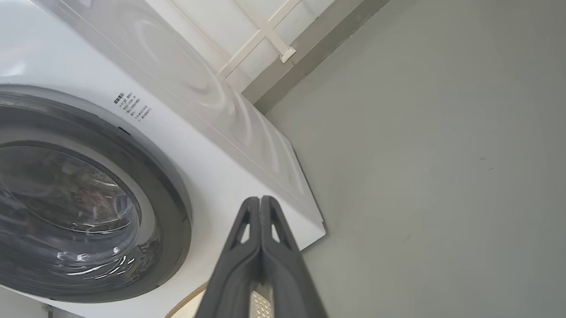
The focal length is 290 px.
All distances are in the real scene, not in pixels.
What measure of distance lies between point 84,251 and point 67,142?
11.69 inches

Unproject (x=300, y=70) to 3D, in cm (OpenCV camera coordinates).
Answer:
(6.8, -34.5, 113.8)

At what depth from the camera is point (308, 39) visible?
1152mm

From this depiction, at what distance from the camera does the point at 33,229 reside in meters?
0.502

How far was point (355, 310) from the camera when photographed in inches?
19.31

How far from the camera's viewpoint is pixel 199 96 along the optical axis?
19.87 inches

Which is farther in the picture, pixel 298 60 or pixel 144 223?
pixel 298 60

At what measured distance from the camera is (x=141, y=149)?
0.388 m

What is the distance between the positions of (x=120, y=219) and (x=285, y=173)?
339mm

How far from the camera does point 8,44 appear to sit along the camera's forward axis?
12.07 inches

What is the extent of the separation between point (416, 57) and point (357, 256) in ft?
1.782

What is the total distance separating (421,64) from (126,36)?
26.41 inches

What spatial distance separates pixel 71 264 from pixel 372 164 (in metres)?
0.660

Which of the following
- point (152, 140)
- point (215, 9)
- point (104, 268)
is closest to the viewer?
point (152, 140)

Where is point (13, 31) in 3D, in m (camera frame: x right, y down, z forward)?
(-0.321, -0.153, 0.301)

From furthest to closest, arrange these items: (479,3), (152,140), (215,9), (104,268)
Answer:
(215,9) → (479,3) → (104,268) → (152,140)

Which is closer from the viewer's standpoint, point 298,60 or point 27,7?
point 27,7

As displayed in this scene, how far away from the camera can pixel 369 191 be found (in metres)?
0.621

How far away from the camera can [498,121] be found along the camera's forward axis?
20.64 inches

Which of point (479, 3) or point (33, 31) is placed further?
point (479, 3)

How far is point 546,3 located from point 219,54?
927 millimetres

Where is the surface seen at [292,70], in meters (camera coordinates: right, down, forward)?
(0.036, -0.342, 1.124)

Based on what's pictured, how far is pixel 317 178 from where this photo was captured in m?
0.752
